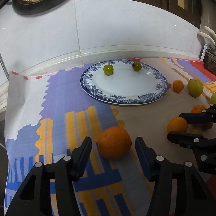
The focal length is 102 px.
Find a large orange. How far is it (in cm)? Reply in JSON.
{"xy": [115, 145], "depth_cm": 10.6}
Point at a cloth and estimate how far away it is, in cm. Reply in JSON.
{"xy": [64, 99], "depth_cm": 20.2}
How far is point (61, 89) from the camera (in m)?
0.23
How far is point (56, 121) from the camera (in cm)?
16.4
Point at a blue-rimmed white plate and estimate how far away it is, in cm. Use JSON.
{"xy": [147, 98], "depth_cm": 18.4}
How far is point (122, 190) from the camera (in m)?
0.10
